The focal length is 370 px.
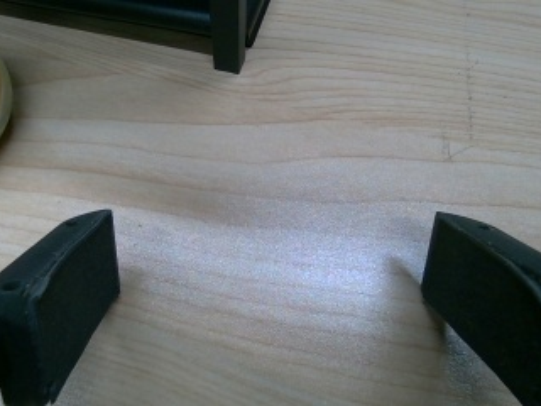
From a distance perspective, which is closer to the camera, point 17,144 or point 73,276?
point 73,276

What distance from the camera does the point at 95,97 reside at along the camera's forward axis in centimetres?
16.7

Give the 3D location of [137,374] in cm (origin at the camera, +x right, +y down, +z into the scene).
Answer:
(-4.5, 5.8, 12.1)

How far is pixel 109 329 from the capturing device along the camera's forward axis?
0.13m

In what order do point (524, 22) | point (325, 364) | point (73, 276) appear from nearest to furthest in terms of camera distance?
1. point (73, 276)
2. point (325, 364)
3. point (524, 22)

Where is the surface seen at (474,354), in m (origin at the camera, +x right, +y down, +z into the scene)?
(0.068, 0.051, 0.129)

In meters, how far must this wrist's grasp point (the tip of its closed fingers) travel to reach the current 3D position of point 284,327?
0.04

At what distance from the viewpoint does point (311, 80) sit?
0.579 ft

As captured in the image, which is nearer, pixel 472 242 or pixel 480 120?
pixel 472 242

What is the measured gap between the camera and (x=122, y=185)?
15.0cm

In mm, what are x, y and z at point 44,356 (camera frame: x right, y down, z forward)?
(-41, 28, 62)

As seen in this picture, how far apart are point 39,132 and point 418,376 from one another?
0.18 m

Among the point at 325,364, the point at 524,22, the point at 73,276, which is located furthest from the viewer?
the point at 524,22

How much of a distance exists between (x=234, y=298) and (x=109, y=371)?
0.05 meters

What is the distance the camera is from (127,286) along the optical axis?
133mm

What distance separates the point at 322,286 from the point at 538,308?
74mm

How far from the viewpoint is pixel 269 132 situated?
0.16 m

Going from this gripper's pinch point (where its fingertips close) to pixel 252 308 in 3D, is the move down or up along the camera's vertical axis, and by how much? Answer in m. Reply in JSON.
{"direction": "down", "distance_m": 0.032}

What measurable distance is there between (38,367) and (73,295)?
0.01 meters

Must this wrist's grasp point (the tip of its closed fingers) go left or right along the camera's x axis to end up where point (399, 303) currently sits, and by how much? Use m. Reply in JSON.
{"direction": "right", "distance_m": 0.047}

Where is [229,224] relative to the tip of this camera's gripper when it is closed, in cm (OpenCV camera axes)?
(-1.5, 0.2, 3.2)

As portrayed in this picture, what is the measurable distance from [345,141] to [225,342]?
0.316 feet

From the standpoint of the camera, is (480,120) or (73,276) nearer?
(73,276)

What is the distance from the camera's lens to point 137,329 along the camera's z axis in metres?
0.13

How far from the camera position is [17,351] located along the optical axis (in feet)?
0.20

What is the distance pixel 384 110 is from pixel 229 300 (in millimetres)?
108

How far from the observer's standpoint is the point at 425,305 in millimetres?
136
